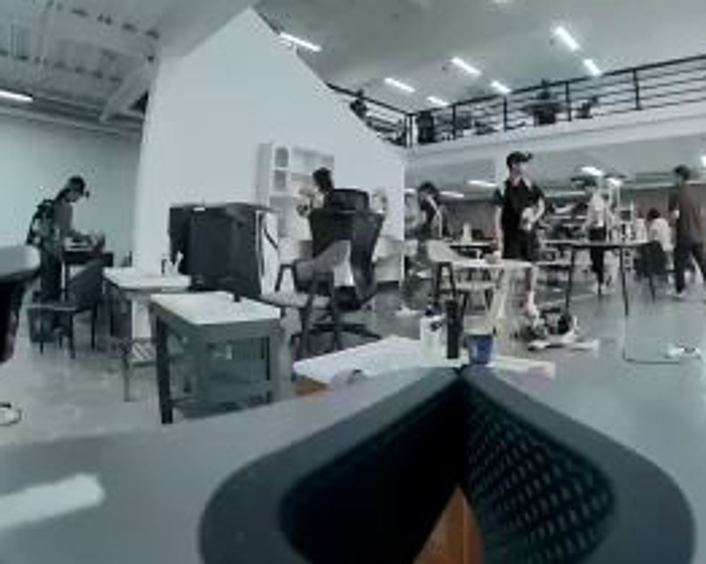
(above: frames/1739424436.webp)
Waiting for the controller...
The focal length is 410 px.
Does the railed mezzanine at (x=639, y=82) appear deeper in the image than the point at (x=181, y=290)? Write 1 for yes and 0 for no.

1

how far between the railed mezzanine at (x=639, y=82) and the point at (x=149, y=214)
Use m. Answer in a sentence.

It's about 7.09 meters.

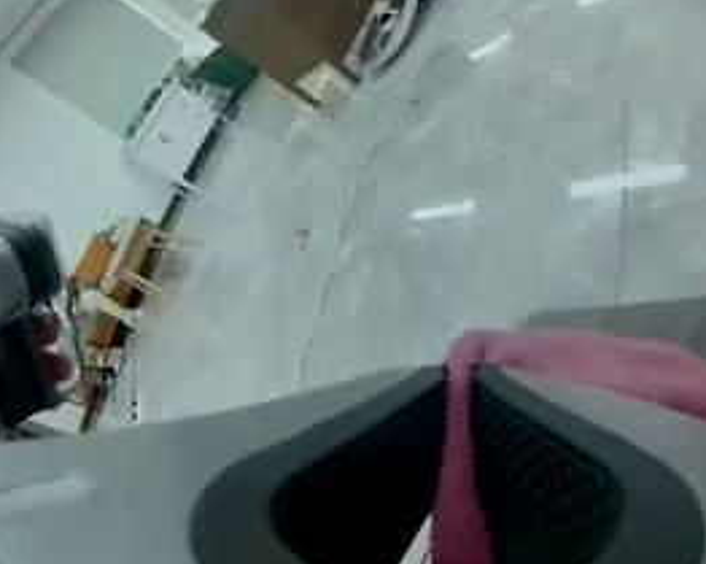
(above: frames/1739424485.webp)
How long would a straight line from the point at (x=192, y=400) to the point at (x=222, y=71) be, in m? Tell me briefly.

Around 4.10 meters, point to point.

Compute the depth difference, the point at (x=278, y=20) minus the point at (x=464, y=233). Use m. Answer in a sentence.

That's about 0.68 meters.

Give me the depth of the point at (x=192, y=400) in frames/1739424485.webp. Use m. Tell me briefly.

Around 1.93 meters.

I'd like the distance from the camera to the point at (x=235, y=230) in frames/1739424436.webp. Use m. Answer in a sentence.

The depth is 3.41 meters.

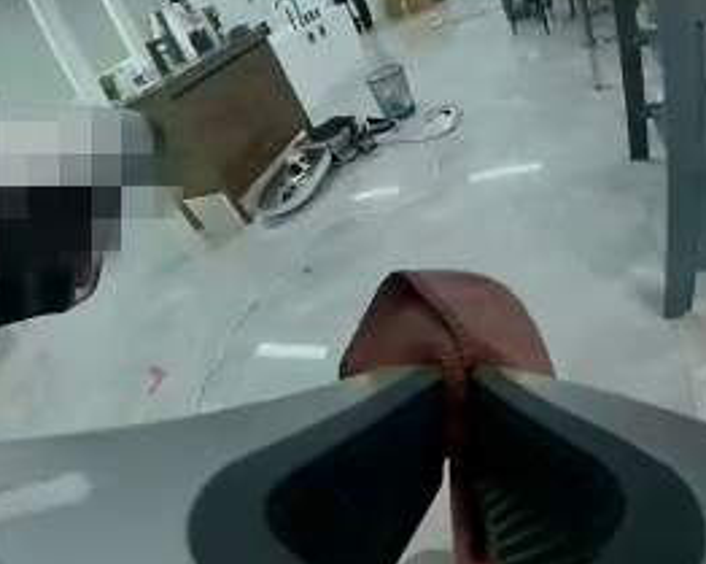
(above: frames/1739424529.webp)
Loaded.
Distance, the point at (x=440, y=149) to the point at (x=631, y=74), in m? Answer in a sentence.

It's about 0.93 meters.

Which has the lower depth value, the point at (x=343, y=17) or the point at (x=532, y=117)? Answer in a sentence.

The nearer one is the point at (x=532, y=117).

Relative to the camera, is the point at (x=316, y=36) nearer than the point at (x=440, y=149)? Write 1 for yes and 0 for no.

0

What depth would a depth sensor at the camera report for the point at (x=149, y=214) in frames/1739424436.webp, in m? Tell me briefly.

Approximately 3.38 meters.

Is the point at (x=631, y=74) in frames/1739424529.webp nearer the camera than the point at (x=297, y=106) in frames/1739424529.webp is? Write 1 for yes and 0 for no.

1

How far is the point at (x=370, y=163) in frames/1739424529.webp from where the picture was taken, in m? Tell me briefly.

1.92 meters, roughly.

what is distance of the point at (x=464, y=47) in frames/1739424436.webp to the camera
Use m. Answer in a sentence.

I'd estimate 6.82 meters.

